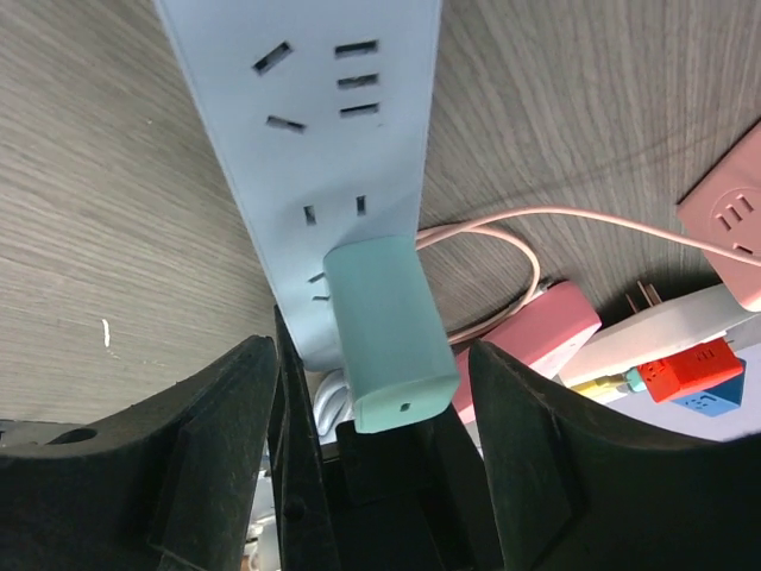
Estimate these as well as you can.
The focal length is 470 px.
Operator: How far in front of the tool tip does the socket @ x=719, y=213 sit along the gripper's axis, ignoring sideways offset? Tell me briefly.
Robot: 7.0 cm ahead.
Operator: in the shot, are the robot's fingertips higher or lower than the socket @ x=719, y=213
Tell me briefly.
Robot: In the shot, the robot's fingertips appear lower than the socket @ x=719, y=213.
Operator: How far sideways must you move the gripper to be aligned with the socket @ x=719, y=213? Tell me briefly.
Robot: It comes to 15.1 cm to the right.
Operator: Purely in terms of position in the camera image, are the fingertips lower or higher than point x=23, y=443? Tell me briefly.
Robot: In the camera image, the fingertips appear higher than point x=23, y=443.
